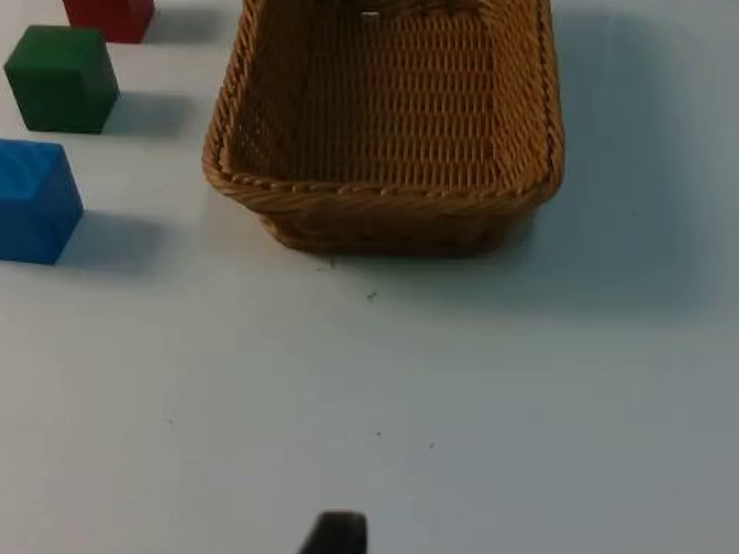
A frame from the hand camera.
What's the range from the camera to pixel (56, 102)?
(a) 0.31 m
(b) 0.61 m
(c) 0.15 m
Answer: (b) 0.61 m
What's the range from the camera to pixel (584, 330)?
(a) 0.23 m
(b) 0.11 m
(c) 0.50 m
(d) 1.08 m
Answer: (c) 0.50 m
What's the range from the camera to pixel (492, 15)?
(a) 1.40 m
(b) 0.69 m
(c) 2.82 m
(d) 0.34 m
Answer: (b) 0.69 m
What's the range from the camera to pixel (706, 495)?
(a) 0.67 m
(b) 0.43 m
(c) 0.27 m
(d) 0.17 m
Answer: (b) 0.43 m
